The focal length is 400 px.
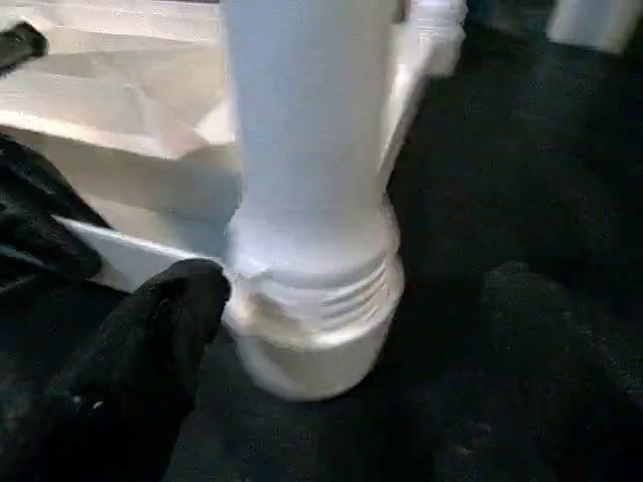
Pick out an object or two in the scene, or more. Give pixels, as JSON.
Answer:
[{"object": "white tubular table leg", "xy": [302, 121]}, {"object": "black mat", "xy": [522, 251]}]

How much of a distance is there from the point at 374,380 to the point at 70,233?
156 mm

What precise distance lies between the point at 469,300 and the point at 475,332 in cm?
1.9

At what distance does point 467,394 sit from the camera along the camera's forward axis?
16.7cm

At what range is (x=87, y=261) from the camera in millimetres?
189

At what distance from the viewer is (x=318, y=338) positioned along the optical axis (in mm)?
144

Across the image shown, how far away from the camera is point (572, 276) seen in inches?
8.41

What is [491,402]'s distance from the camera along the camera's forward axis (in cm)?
16.4

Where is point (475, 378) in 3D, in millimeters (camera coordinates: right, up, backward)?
(66, -58, -172)

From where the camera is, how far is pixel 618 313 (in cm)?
19.6

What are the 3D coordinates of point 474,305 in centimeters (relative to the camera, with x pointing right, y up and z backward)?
(7.6, -3.1, -20.0)

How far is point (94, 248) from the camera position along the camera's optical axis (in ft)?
0.621

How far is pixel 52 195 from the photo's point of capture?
19.0cm
